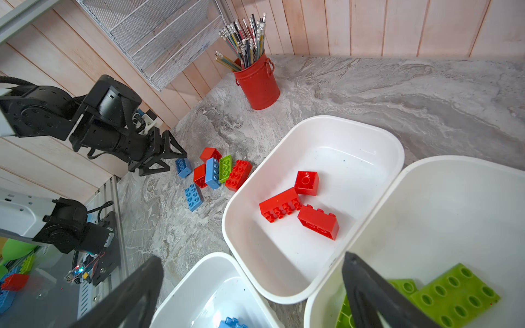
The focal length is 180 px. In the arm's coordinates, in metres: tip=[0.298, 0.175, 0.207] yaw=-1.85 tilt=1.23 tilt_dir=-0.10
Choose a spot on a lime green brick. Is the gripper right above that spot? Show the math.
Lime green brick: at (456, 297)
Going straight down, the gripper lands at: (305, 296)
Error right in the image ≈ 0.128 m
Error up in the image ≈ -0.003 m
Image right, in the arm's axes = (cos(yaw), sin(yaw)) = (cos(-1.85), sin(-1.85)) = (-0.276, -0.961)
Image up, in the arm's axes = (-sin(yaw), cos(yaw)) = (0.961, -0.276)
Move = error right · image right + error up · image up = 0.128 · (-0.276, -0.961) + (-0.003) · (0.961, -0.276) = (-0.038, -0.122) m
Goal = tip + move = (0.298, 0.175) + (-0.038, -0.122) = (0.260, 0.053) m
Distance to move = √((-0.038)² + (-0.122)²) = 0.128 m
Lined up (within 0.02 m)? 0.128 ≥ 0.02, so no
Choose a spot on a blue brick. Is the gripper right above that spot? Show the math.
Blue brick: at (194, 198)
Going straight down, the gripper lands at: (305, 296)
Error right in the image ≈ -0.230 m
Error up in the image ≈ 0.193 m
Image right, in the arm's axes = (cos(yaw), sin(yaw)) = (cos(-1.85), sin(-1.85)) = (-0.276, -0.961)
Image up, in the arm's axes = (-sin(yaw), cos(yaw)) = (0.961, -0.276)
Move = error right · image right + error up · image up = -0.230 · (-0.276, -0.961) + 0.193 · (0.961, -0.276) = (0.249, 0.168) m
Goal = tip + move = (0.298, 0.175) + (0.249, 0.168) = (0.547, 0.343) m
Distance to move = √(0.249² + 0.168²) = 0.300 m
Lined up (within 0.02 m)? 0.300 ≥ 0.02, so no
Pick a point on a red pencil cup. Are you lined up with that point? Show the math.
Red pencil cup: at (256, 79)
Going straight down, the gripper lands at: (305, 296)
Error right in the image ≈ -0.032 m
Error up in the image ≈ 0.414 m
Image right, in the arm's axes = (cos(yaw), sin(yaw)) = (cos(-1.85), sin(-1.85)) = (-0.276, -0.961)
Image up, in the arm's axes = (-sin(yaw), cos(yaw)) = (0.961, -0.276)
Move = error right · image right + error up · image up = -0.032 · (-0.276, -0.961) + 0.414 · (0.961, -0.276) = (0.407, -0.084) m
Goal = tip + move = (0.298, 0.175) + (0.407, -0.084) = (0.705, 0.091) m
Distance to move = √(0.407² + (-0.084)²) = 0.416 m
Lined up (within 0.02 m)? 0.416 ≥ 0.02, so no
